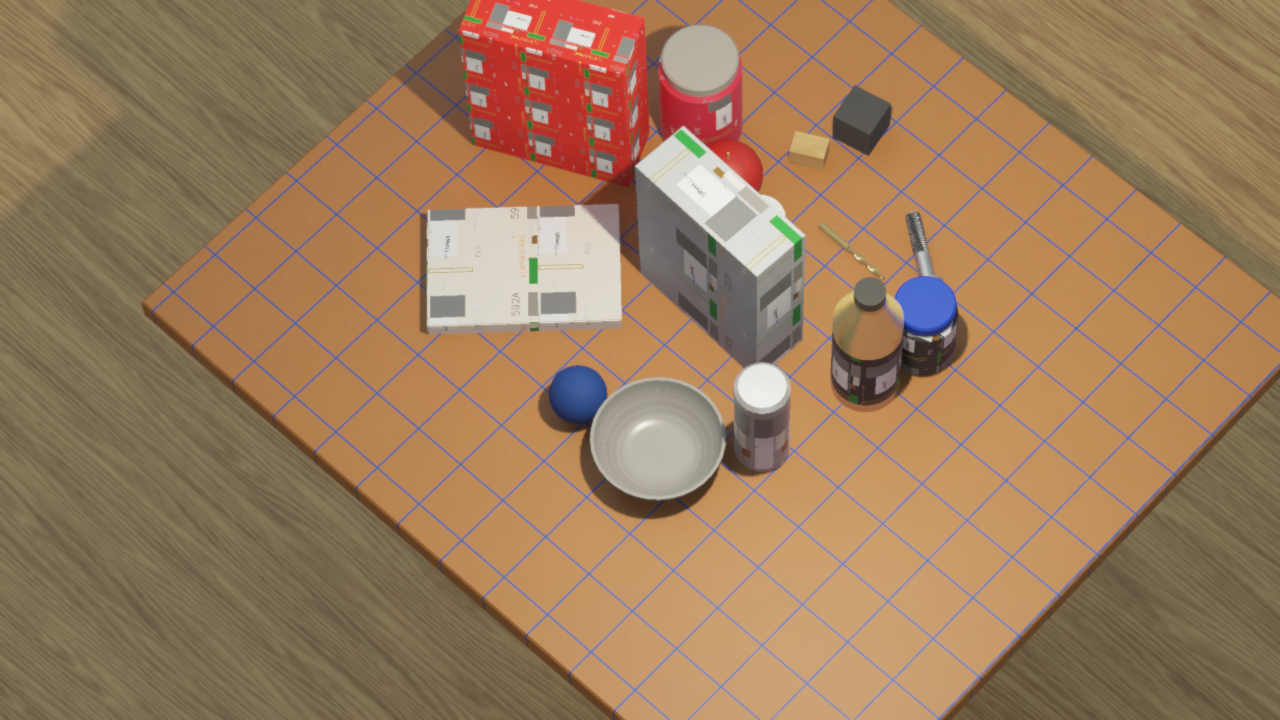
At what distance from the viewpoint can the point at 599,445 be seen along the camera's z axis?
3770 millimetres

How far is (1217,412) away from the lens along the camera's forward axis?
3796 mm

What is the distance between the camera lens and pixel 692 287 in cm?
379.1

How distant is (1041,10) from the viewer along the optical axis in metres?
4.891

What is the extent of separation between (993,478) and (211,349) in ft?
2.531

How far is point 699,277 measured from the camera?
375.7 cm

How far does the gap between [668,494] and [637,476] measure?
0.041m

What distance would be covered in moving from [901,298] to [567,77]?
0.382 meters

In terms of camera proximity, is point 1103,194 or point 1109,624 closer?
point 1103,194

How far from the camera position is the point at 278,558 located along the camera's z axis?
15.020 feet

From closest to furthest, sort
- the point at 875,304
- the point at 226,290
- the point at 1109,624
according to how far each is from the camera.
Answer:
the point at 875,304 → the point at 226,290 → the point at 1109,624

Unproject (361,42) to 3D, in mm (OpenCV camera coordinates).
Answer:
(-346, -394, 4895)

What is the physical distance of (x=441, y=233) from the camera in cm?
388.7

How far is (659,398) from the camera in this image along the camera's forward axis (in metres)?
3.797

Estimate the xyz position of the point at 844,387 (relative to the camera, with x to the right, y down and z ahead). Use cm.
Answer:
(19.6, 2.6, 377.5)

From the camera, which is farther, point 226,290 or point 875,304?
point 226,290

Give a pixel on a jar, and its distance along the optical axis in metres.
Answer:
(701, 85), 3.817 metres

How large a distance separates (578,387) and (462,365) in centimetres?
13.9
